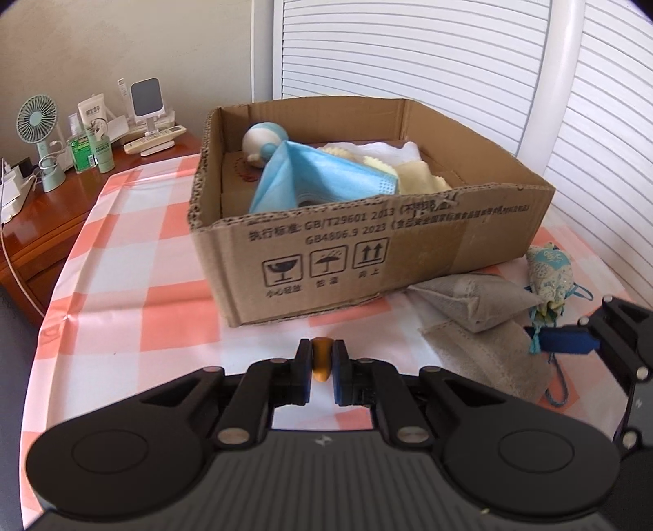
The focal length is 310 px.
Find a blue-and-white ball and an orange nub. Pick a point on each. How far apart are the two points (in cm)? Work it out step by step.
Blue-and-white ball: pixel (261, 139), depth ≈ 25.8 cm
Orange nub: pixel (323, 345), depth ≈ 13.0 cm
Gap in the image plane ≈ 16.5 cm
Depth gap = 25.8 - 13.0 = 12.8 cm
Straight-line distance = √(gap in the image plane² + depth gap²) = √(16.5² + 12.8²) = 20.9 cm
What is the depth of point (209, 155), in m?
0.197
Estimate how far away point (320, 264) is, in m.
0.155
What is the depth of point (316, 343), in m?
0.130
